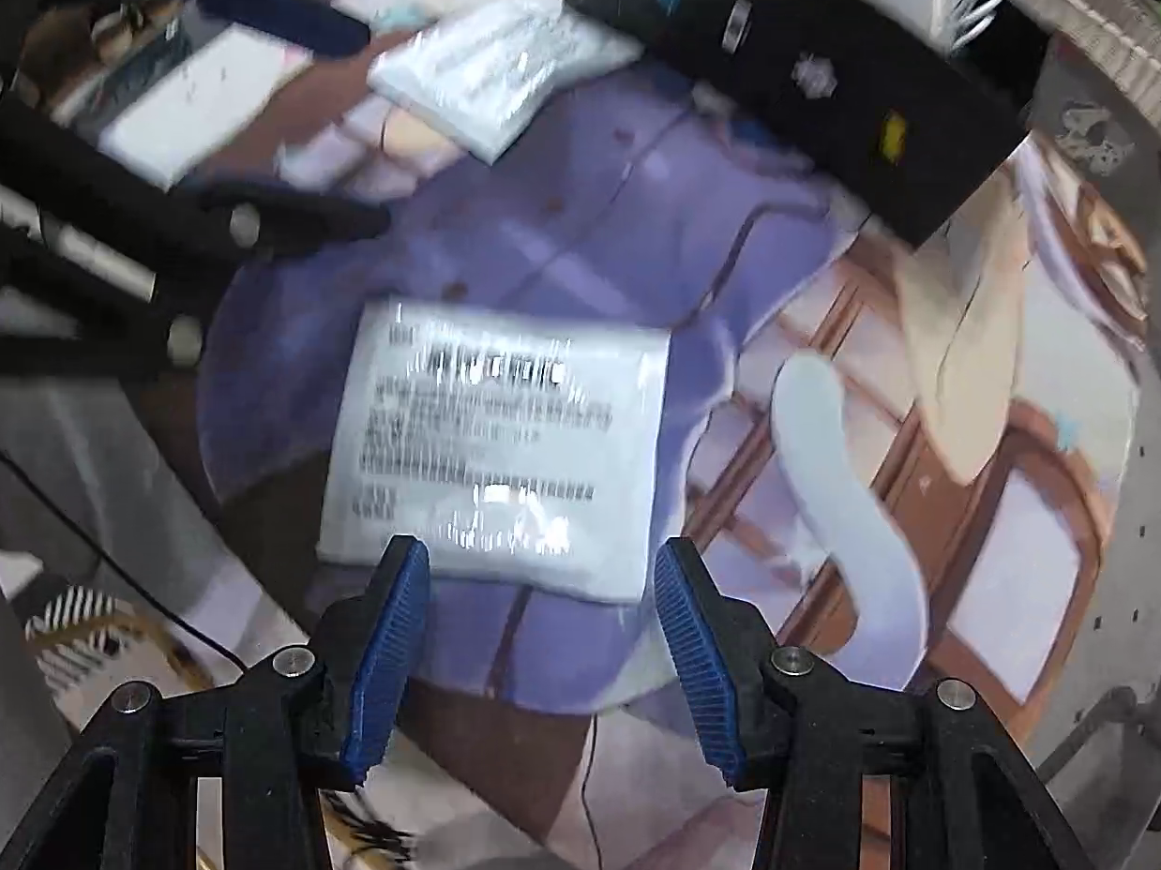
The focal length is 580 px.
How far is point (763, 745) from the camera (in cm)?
6.4
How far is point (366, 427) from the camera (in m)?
0.15
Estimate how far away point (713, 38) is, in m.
0.17
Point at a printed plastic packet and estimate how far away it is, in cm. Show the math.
Pixel: (502, 440)
Edges: (337, 426), (654, 468)
Span in the image = √((654 − 337)² + (468 − 426)²) = 320 px
True span ≈ 8.4 cm
Distance = focal length × true span ÷ span in the image = 580 × 8.4 ÷ 320 = 15.2 cm
